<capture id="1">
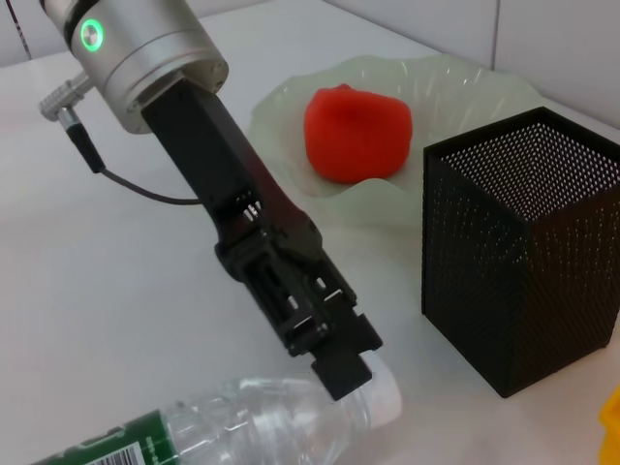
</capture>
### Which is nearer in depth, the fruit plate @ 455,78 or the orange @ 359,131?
the orange

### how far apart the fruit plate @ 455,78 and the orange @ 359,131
0.123 m

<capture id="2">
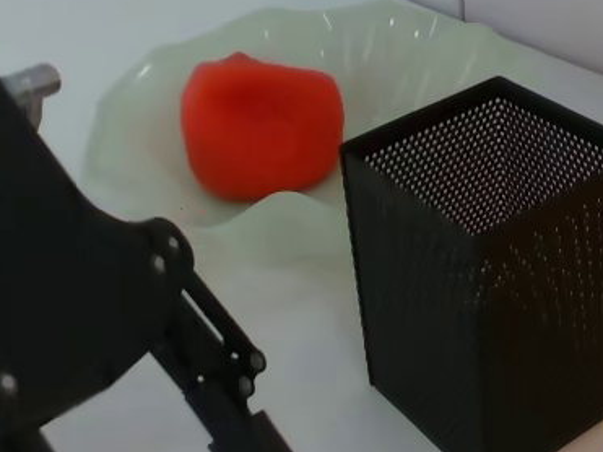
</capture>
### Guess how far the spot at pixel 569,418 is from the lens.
0.344 m

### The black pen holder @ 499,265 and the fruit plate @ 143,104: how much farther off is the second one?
0.230 m

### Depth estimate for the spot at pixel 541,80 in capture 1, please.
0.550 m

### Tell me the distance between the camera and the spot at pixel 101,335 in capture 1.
0.352 m

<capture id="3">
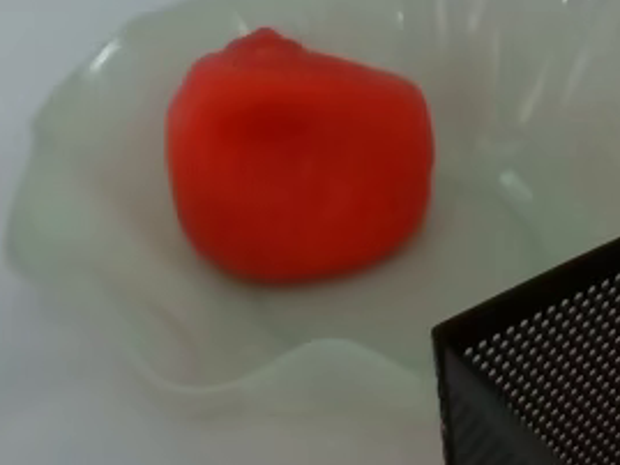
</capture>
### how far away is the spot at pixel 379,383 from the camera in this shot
0.357 m

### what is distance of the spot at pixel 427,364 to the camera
0.403 m

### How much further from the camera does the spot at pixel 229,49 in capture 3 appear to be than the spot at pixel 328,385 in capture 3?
0.084 m

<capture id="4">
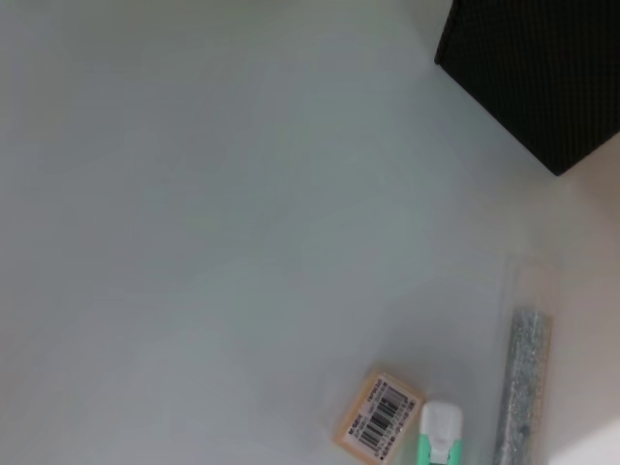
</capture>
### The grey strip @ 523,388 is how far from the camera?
0.219 m

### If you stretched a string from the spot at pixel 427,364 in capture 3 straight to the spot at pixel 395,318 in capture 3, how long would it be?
0.023 m

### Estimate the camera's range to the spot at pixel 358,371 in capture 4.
0.228 m

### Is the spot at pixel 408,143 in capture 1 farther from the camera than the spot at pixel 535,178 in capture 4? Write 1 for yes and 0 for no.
1

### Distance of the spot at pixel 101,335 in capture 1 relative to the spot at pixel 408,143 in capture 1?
0.257 m

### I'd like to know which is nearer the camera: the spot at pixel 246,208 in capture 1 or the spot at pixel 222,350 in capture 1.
the spot at pixel 246,208 in capture 1

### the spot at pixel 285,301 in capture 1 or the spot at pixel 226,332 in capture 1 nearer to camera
the spot at pixel 285,301 in capture 1

